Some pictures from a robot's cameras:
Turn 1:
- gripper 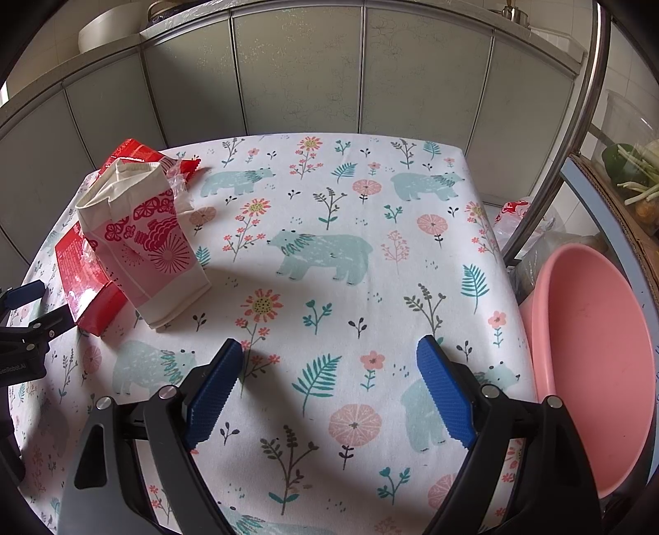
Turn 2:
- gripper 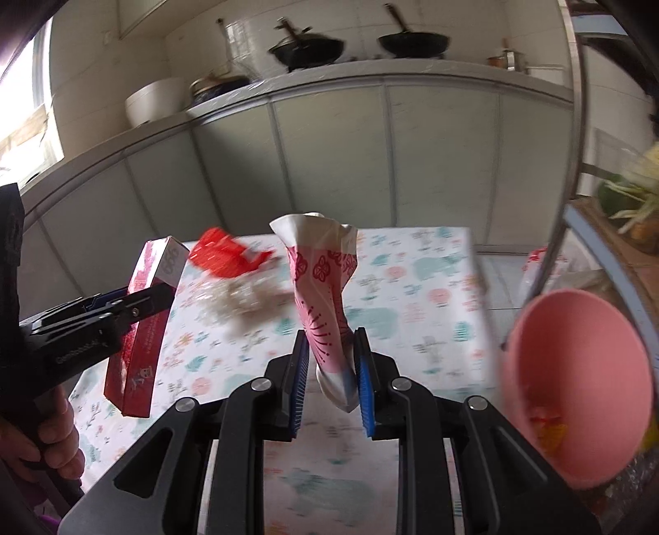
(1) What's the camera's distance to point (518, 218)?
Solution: 0.811m.
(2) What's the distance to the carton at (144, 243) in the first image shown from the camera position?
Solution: 0.103m.
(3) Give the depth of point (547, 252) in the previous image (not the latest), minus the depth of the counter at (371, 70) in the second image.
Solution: -0.260m.
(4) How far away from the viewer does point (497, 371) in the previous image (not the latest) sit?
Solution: 0.107m.
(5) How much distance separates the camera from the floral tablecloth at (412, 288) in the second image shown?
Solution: 0.267m.
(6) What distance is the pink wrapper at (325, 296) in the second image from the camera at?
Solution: 0.099m.
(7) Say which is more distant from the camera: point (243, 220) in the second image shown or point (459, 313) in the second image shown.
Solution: Point (243, 220) in the second image shown.
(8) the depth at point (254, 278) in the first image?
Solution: 0.147m.
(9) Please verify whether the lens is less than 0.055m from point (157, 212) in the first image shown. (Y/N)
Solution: N.
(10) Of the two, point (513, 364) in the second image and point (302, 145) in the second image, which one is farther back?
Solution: Point (302, 145) in the second image.
